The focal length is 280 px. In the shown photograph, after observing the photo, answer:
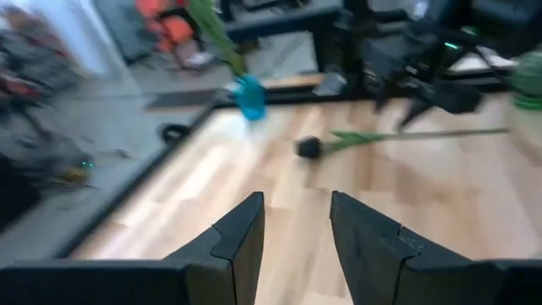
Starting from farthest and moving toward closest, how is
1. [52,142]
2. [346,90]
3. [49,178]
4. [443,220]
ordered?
[52,142]
[49,178]
[346,90]
[443,220]

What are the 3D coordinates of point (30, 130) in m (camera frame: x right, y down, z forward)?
(-2.778, -0.277, 3.107)

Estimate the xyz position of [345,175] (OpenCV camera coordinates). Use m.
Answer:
(0.111, 0.032, 0.427)

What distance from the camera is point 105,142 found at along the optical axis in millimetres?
2957

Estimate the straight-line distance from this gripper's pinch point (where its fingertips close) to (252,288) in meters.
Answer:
0.039

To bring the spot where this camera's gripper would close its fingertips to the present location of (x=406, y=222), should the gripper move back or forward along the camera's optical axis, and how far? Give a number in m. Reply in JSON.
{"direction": "forward", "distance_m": 0.225}

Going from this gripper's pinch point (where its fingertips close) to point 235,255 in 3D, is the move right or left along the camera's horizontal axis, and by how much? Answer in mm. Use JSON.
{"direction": "left", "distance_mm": 18}

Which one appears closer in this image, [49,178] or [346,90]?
[346,90]

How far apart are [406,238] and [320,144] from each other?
40.7 centimetres

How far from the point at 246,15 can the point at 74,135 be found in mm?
3294

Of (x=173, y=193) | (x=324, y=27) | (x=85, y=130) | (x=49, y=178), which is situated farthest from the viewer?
(x=85, y=130)

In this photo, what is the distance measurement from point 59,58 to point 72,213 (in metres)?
4.774

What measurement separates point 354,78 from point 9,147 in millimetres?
3879

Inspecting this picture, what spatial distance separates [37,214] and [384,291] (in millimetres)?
2784

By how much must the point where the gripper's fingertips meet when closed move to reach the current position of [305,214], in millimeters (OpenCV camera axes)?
(34, 64, 271)

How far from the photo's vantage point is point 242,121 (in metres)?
0.666

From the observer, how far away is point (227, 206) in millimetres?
432

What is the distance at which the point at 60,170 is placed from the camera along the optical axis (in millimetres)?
2565

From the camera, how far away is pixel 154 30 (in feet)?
16.822

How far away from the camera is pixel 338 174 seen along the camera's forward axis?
0.432 metres

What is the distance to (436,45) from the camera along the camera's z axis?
33.9cm

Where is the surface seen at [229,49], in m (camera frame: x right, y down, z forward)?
(-0.090, -0.219, 0.569)

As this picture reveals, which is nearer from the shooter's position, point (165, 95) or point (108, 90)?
point (165, 95)

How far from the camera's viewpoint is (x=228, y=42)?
56.1 cm

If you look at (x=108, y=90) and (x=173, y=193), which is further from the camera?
(x=108, y=90)

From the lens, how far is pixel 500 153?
392mm

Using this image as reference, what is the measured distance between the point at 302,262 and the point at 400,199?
0.156 meters
